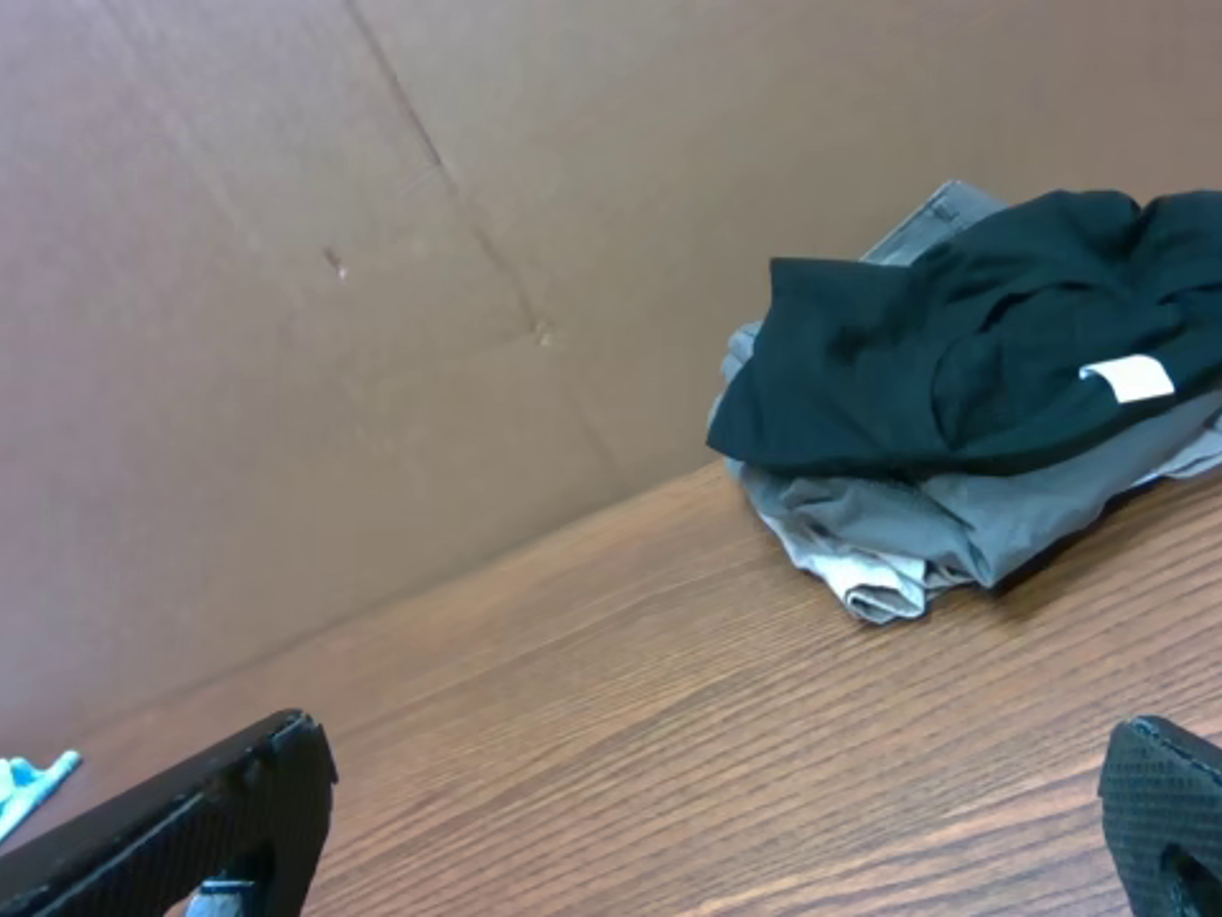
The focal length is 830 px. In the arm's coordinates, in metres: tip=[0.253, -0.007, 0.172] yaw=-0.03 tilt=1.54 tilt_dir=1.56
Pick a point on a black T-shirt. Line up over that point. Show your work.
Black T-shirt: pixel (1027, 332)
Where the gripper would land: below the picture
Error right in the picture ≈ 0.112 m
Error up in the picture ≈ 0.312 m
Picture right, in the arm's axes = (cos(yaw), sin(yaw)) = (cos(-0.03), sin(-0.03)) = (1.000, -0.030)
Picture up, in the arm's axes = (-sin(yaw), cos(yaw)) = (0.030, 1.000)
Move = error right × picture right + error up × picture up = 0.112 × (1.000, -0.030) + 0.312 × (0.030, 1.000) = (0.121, 0.309) m
Target = tip + move = (0.253, -0.007) + (0.121, 0.309) = (0.374, 0.302) m
Length of the move = √(0.121² + 0.309²) = 0.332 m
Lined up before the move (within 0.02 m)? 0.332 ≥ 0.02, so no
